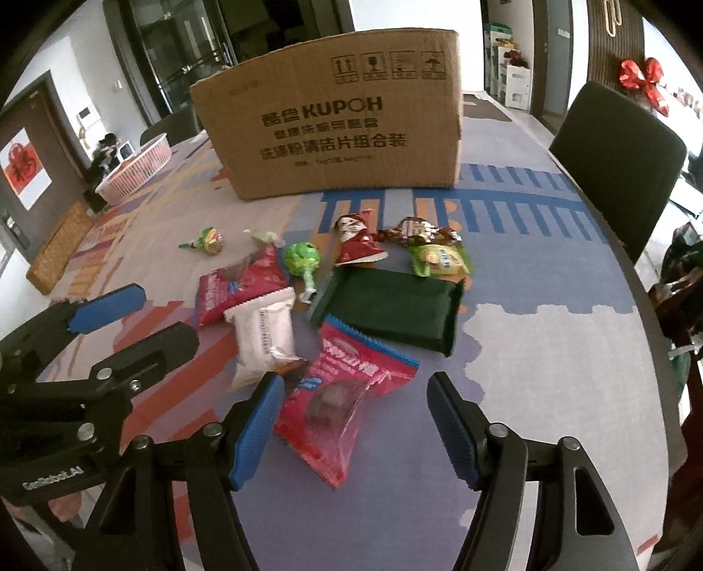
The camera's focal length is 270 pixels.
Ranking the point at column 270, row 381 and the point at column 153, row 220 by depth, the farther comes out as the point at column 153, row 220.
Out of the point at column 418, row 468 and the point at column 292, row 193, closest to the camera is the point at column 418, row 468.
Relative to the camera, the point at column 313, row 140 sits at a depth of 20 cm.
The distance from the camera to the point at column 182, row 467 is 6 cm.
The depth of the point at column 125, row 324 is 21 cm.
